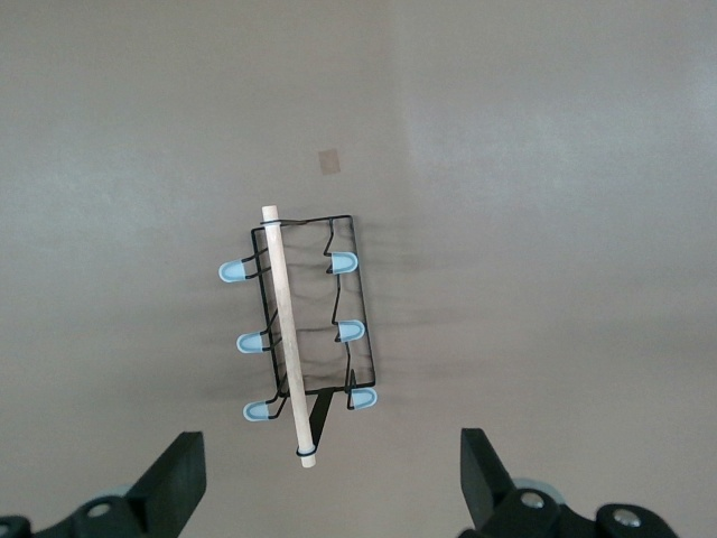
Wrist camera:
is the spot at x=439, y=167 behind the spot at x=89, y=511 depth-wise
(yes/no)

yes

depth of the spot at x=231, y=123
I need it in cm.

54.7 centimetres

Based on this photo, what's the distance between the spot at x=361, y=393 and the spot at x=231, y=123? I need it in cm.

37.6 centimetres

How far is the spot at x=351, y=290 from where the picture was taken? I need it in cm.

56.6 centimetres

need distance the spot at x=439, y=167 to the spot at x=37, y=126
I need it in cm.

52.0 centimetres

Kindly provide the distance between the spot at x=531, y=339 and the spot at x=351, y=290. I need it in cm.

24.4 centimetres

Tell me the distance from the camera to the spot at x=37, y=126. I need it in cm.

55.6 centimetres

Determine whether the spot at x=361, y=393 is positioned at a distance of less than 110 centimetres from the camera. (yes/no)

yes

